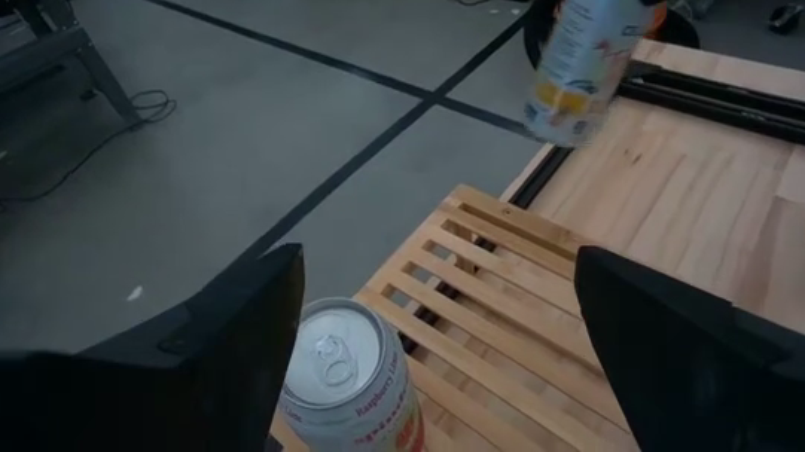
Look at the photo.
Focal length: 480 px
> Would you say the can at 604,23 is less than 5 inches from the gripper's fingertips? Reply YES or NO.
NO
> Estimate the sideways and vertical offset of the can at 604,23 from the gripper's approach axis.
right: 4.6 inches / up: 2.0 inches
